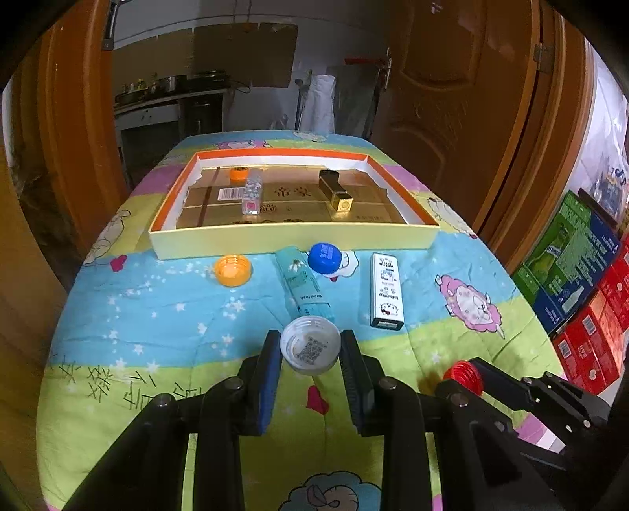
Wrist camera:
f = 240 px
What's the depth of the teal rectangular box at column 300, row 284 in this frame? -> ~19 cm
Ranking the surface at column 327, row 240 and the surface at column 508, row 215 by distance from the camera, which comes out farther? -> the surface at column 508, row 215
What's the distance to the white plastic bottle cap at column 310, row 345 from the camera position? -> ~12 cm
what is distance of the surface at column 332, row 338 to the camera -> ~12 cm
